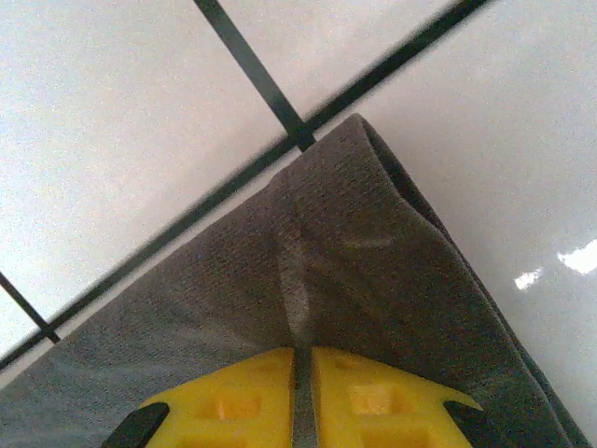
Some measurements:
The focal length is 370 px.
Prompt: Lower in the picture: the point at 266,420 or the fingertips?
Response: the point at 266,420

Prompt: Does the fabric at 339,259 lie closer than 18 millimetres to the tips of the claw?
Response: nope

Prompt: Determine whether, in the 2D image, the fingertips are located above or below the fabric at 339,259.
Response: below

